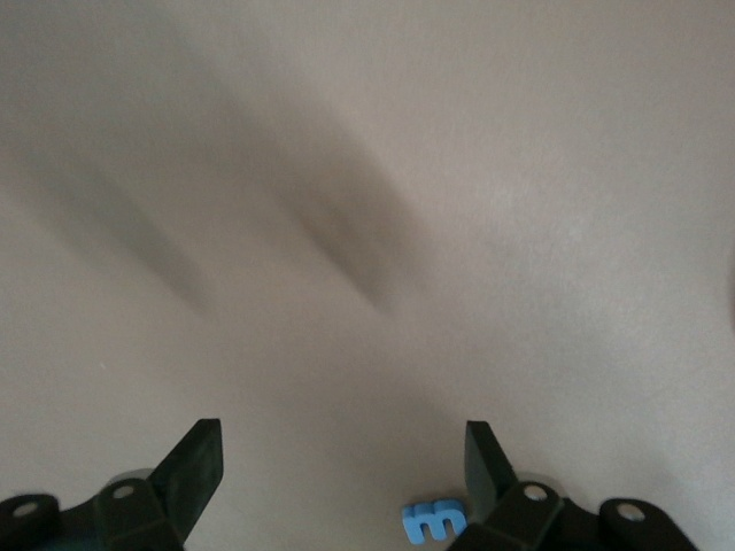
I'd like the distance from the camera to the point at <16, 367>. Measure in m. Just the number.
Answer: 0.236
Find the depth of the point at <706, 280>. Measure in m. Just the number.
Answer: 0.206
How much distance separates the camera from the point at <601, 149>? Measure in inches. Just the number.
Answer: 7.3
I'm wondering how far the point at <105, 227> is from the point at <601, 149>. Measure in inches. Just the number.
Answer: 8.8
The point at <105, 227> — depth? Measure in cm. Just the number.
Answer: 20.5
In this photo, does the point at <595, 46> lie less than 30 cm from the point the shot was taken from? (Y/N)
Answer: Y
